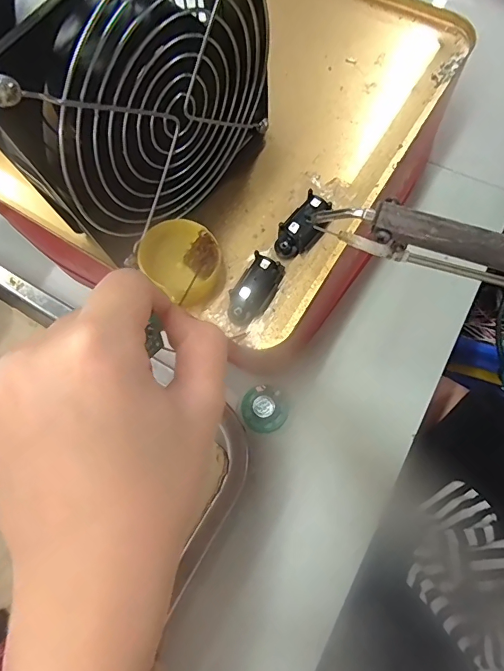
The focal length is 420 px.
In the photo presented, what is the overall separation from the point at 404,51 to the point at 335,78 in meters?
0.04

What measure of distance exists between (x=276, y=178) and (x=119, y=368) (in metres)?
0.16

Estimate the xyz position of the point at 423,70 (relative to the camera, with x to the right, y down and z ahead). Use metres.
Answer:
(0.099, -0.154, 0.245)

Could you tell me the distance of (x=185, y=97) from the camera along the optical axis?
0.565 feet

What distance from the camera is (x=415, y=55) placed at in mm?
249

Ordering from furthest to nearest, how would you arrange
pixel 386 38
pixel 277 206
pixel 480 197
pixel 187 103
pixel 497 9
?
pixel 497 9, pixel 480 197, pixel 386 38, pixel 277 206, pixel 187 103

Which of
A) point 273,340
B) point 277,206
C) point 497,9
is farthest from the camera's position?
point 497,9

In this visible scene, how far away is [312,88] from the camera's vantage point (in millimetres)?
251

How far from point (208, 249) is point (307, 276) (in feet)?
0.17

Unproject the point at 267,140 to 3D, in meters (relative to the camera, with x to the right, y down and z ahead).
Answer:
(0.009, -0.112, 0.242)

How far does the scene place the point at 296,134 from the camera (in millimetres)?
245

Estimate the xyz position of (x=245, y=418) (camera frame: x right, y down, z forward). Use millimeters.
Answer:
(-4, 51, 259)

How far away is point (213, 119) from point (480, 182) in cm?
20.3

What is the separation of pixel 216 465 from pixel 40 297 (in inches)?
6.14

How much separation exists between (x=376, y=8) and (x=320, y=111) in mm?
84

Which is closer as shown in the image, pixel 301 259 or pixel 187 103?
pixel 187 103

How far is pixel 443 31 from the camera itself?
252 millimetres

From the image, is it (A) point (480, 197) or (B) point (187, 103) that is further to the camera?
(A) point (480, 197)

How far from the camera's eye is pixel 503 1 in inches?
13.04

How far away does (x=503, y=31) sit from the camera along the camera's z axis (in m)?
0.32

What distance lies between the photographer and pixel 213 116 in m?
0.19

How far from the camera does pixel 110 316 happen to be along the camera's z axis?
128mm

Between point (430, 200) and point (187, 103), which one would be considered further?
point (430, 200)
